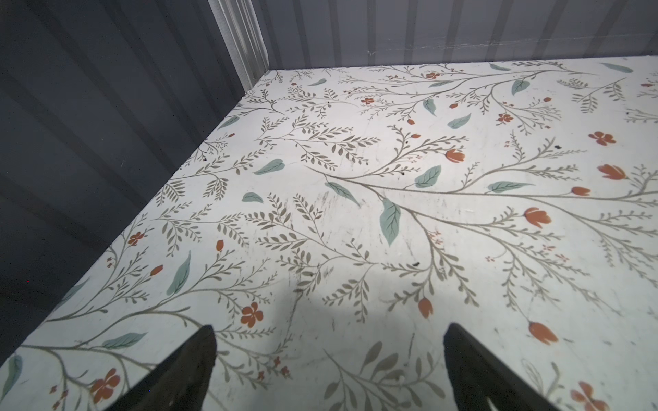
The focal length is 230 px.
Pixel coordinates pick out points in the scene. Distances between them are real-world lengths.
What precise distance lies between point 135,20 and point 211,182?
7.60 inches

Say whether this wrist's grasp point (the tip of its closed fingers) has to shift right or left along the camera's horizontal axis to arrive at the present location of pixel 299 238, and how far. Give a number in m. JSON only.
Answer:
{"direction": "left", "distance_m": 0.023}

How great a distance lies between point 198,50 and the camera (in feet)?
1.09

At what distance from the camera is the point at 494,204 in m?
0.17

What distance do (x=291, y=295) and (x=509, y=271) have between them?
0.14 m

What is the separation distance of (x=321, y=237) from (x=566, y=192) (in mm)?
181

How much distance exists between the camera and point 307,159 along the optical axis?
234 millimetres

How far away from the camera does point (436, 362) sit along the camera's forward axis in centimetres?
12.0

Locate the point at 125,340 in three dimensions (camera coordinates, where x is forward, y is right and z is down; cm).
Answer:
(15.2, -13.5, 8.3)

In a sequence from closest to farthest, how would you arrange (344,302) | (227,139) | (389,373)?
(389,373) < (344,302) < (227,139)

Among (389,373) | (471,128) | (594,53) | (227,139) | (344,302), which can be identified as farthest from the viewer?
(594,53)

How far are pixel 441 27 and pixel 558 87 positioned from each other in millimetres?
166

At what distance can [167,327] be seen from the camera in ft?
0.50

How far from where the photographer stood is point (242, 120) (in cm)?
30.2

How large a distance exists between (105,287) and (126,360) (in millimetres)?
67

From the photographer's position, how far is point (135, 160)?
10.52 inches

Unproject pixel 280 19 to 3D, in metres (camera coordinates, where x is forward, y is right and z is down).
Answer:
(0.373, -0.079, -0.281)

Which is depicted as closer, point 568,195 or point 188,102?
point 568,195

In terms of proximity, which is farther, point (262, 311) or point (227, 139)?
point (227, 139)

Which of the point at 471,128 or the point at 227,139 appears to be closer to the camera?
the point at 471,128

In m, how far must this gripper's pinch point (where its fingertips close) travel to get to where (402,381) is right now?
0.06

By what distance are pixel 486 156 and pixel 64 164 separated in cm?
37.9

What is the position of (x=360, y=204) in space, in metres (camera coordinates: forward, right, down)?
(0.190, 0.026, -0.001)

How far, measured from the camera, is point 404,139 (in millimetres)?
230

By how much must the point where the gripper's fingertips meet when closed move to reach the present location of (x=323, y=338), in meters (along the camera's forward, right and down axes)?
(0.041, -0.003, 0.022)

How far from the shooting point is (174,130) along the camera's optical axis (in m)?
0.31

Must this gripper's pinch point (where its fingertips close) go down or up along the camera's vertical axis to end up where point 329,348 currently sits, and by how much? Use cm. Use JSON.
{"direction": "down", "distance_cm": 2.5}
